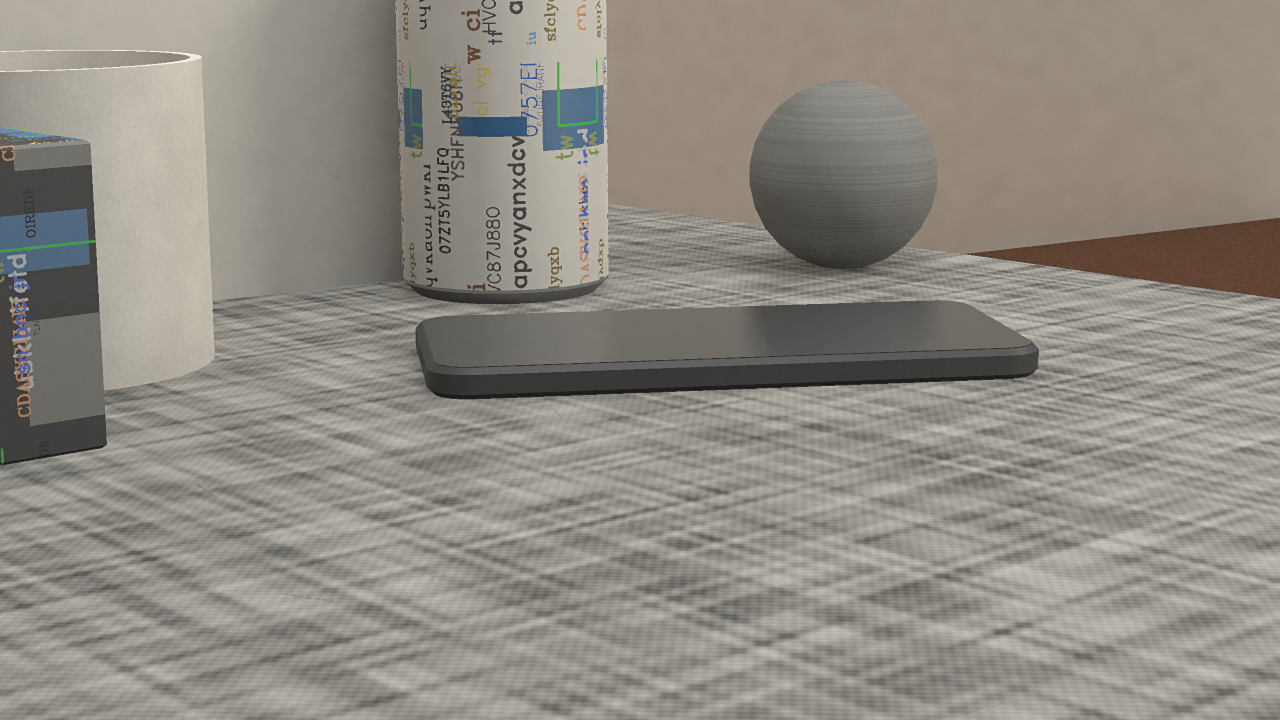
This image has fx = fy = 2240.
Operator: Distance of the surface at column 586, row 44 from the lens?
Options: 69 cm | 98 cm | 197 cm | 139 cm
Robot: 69 cm
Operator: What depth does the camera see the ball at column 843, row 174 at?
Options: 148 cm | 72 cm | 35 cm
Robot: 72 cm
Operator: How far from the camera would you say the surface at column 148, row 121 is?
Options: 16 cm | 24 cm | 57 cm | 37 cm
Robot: 57 cm
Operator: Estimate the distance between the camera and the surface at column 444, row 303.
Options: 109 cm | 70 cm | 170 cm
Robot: 70 cm
